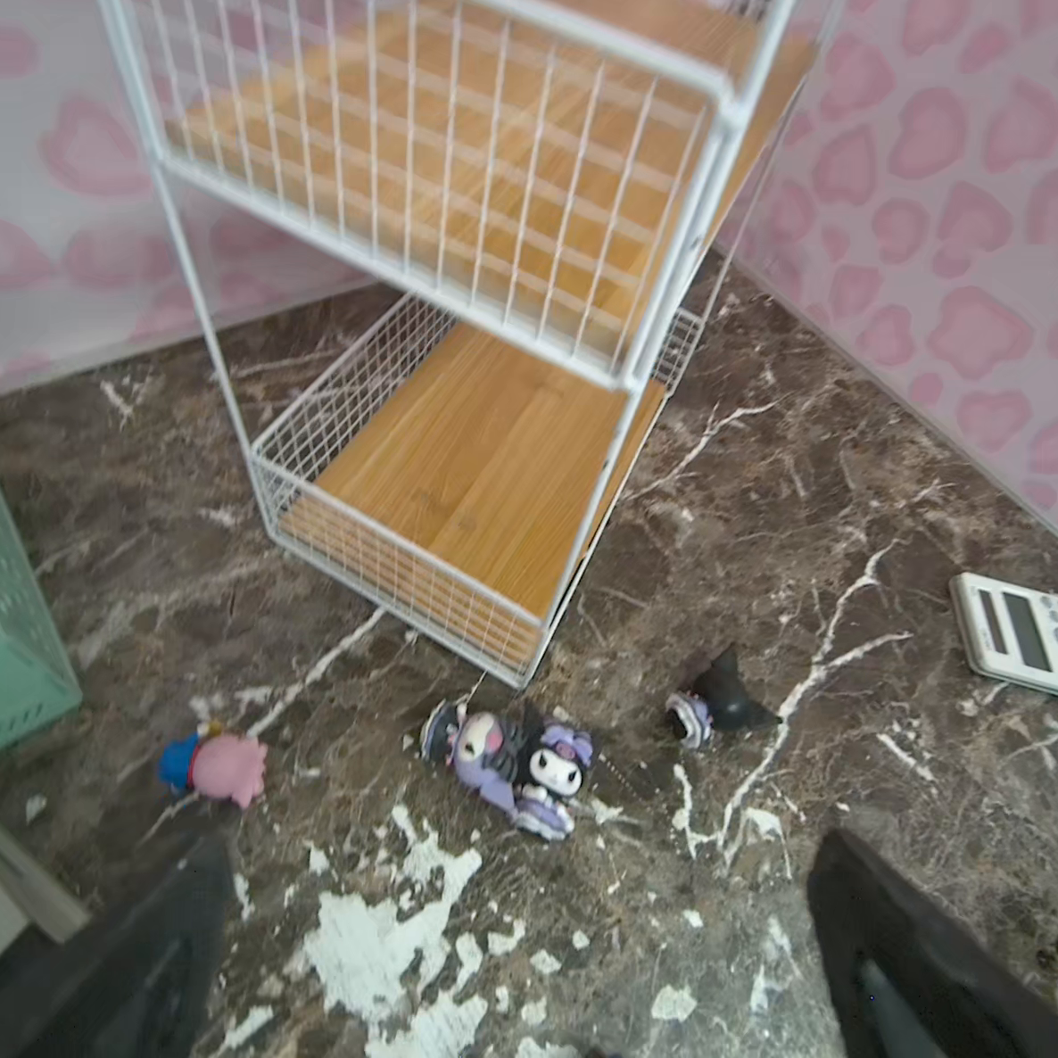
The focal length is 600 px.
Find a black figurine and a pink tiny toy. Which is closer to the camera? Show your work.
Black figurine: pixel (716, 706), depth ≈ 36.8 cm
Pink tiny toy: pixel (217, 765), depth ≈ 30.8 cm
Compare the depths: 30.8 < 36.8
Closer: pink tiny toy
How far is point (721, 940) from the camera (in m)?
0.324
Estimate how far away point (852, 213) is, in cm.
65.6
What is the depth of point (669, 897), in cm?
33.2
